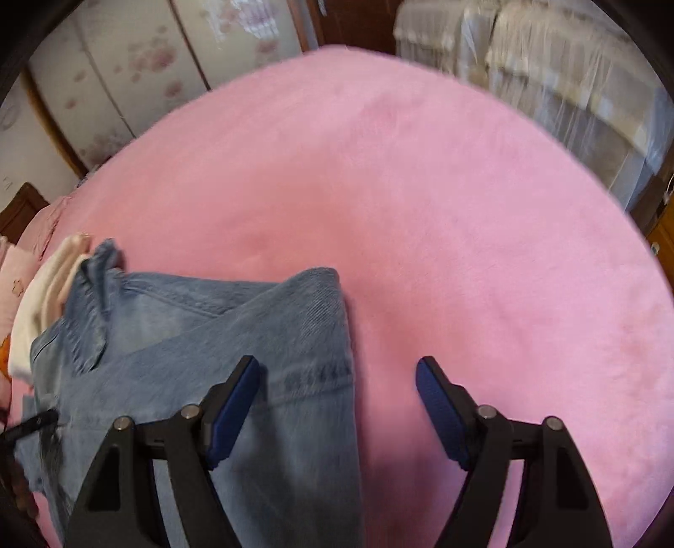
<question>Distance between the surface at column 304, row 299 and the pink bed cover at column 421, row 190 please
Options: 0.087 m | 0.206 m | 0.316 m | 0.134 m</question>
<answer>0.134 m</answer>
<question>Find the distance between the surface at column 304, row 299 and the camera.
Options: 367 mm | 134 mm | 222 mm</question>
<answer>134 mm</answer>
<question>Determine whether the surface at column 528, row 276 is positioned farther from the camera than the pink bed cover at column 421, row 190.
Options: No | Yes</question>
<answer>No</answer>
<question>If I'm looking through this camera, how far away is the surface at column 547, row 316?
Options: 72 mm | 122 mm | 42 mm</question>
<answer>122 mm</answer>
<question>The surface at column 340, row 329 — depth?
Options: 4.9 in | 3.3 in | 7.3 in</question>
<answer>4.9 in</answer>
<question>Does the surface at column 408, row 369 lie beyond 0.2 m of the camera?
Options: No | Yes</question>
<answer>No</answer>
